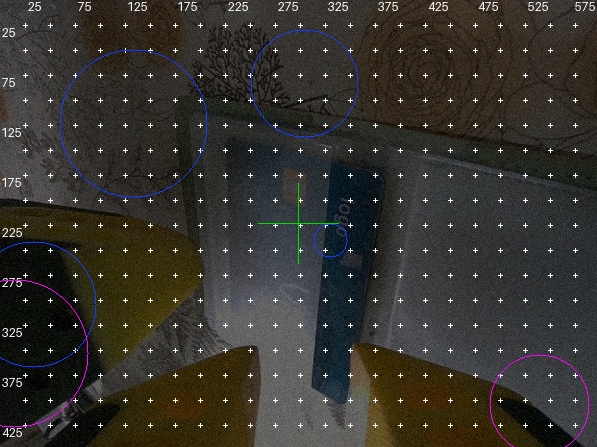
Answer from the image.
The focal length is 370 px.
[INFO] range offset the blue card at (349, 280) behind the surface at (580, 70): 1.8 in
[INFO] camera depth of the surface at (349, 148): 4.1 in
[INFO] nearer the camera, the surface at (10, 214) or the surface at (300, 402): The surface at (10, 214)
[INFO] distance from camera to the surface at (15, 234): 3.6 in
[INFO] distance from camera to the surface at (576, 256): 3.0 in
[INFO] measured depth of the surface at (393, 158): 3.8 in
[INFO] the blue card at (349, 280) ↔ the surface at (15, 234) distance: 3.6 in
